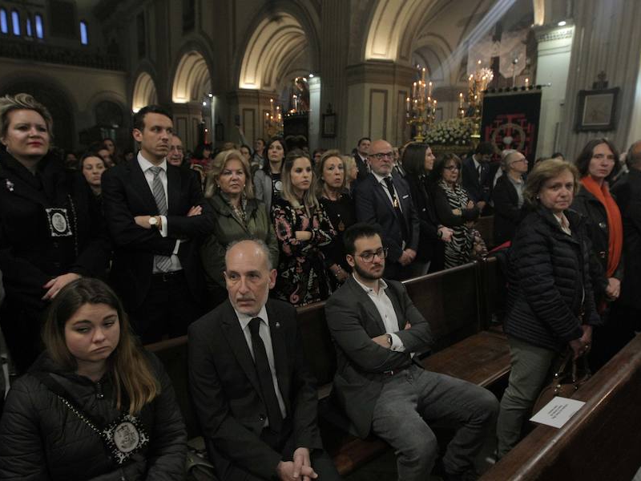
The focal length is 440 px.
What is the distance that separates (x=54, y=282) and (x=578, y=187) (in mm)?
2792

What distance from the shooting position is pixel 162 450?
64.4 inches

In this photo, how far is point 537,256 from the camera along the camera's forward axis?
2.22 m

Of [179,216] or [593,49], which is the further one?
[593,49]

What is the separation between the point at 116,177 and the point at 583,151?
2.98m

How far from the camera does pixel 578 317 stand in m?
2.38

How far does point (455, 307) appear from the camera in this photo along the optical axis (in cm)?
320

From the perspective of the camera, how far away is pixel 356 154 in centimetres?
653

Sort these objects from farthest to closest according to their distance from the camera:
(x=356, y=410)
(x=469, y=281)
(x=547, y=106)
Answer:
(x=547, y=106)
(x=469, y=281)
(x=356, y=410)

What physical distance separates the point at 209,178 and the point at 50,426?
72.1 inches

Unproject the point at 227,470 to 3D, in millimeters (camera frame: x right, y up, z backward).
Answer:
(-368, -915, -1754)

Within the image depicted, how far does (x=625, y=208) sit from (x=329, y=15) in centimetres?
917

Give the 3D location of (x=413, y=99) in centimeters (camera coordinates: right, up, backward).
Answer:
(242, 368, -1151)

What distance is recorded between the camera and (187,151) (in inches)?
460

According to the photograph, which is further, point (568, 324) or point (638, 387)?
point (568, 324)

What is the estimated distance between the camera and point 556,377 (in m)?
2.25

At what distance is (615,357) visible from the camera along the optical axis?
1.85 m

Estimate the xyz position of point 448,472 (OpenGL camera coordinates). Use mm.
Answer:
(621, -1127, -2136)

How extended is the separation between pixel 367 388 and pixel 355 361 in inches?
5.4

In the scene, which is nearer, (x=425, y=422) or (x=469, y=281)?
(x=425, y=422)

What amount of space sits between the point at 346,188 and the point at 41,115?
2.62 metres

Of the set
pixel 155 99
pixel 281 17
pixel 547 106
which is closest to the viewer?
pixel 547 106

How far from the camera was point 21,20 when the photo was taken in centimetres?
2156
